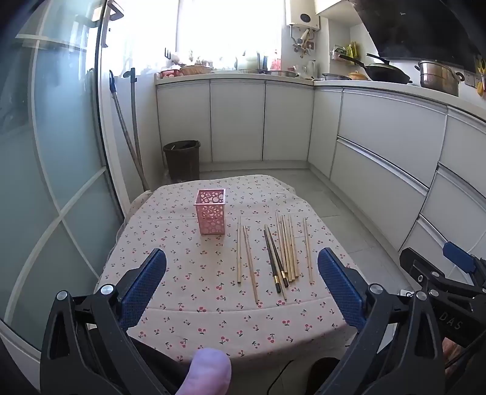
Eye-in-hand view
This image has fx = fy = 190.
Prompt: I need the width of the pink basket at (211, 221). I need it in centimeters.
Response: 7 cm

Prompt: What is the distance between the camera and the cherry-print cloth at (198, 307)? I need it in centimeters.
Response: 31 cm

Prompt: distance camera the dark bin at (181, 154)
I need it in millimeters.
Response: 1109 mm

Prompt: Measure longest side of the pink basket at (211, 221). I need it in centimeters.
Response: 12 cm

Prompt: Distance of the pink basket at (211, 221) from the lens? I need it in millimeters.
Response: 476 mm

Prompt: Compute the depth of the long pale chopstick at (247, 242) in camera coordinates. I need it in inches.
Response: 19 in

